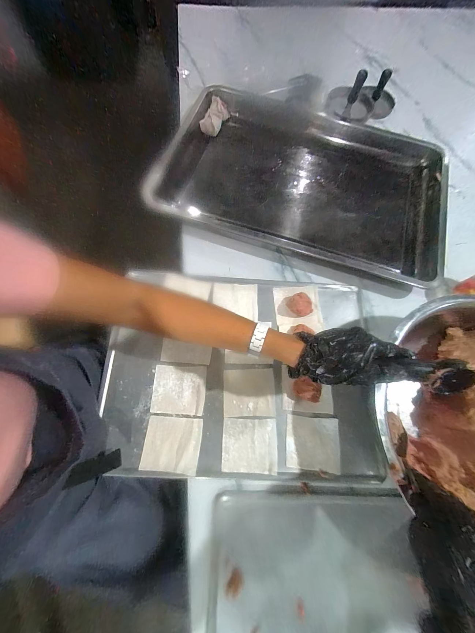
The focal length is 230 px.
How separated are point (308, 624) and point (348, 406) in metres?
0.27

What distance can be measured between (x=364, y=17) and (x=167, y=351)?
113.9cm

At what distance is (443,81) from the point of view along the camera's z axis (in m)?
0.69

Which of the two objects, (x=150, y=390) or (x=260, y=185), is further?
(x=260, y=185)

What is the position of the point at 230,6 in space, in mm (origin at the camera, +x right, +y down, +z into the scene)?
(-19, -843, 634)

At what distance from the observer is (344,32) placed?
69.4 centimetres

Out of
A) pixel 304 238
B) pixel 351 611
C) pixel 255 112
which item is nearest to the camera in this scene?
pixel 351 611

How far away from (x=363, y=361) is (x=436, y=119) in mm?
819

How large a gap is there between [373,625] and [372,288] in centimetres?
49.2

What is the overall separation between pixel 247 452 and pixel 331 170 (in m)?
0.63

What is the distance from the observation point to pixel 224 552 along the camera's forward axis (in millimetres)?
320

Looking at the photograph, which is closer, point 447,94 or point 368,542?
point 368,542

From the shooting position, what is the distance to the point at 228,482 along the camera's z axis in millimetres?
349

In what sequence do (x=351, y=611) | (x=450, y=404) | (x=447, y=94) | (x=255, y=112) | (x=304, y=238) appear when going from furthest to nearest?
(x=447, y=94)
(x=255, y=112)
(x=304, y=238)
(x=450, y=404)
(x=351, y=611)

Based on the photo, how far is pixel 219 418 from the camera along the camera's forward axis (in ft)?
1.23

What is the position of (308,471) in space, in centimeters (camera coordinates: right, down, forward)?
(10.9, 23.9, 35.9)

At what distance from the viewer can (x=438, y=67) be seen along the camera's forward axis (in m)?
0.70

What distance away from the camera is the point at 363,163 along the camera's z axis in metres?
0.57

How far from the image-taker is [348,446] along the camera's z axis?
36.9 cm

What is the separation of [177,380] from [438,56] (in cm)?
117.5

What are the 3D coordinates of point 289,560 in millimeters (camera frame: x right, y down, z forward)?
(72, 335, 320)

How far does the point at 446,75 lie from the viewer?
691mm

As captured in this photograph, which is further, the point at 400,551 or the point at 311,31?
the point at 311,31
